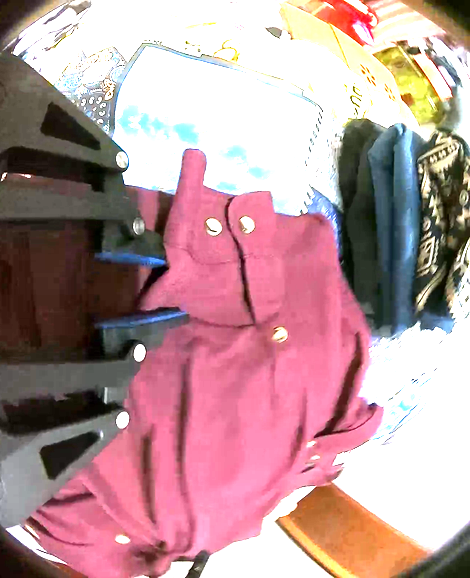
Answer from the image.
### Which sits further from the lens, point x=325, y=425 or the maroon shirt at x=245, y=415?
Probably point x=325, y=425.

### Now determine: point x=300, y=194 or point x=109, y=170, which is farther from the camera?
Point x=300, y=194 is more distant.

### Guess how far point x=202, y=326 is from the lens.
Depth: 14.3 cm.

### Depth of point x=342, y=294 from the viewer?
I'd estimate 20.2 cm.

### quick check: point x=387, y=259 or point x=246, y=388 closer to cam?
Point x=246, y=388, by the look of it.

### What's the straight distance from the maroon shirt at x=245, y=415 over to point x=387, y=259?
My estimate is 20.4 cm.

